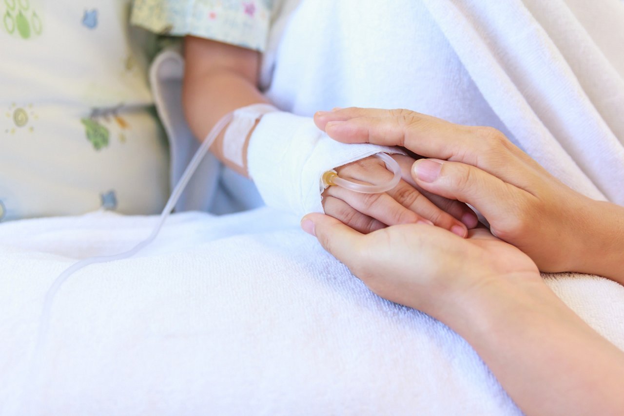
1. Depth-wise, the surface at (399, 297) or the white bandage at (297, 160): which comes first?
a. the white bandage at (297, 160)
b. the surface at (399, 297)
b.
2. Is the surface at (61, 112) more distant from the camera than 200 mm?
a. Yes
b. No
a.
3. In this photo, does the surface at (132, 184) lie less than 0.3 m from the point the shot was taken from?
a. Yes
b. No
b.
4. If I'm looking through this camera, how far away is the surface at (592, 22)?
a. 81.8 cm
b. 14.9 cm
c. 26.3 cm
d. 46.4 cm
d.
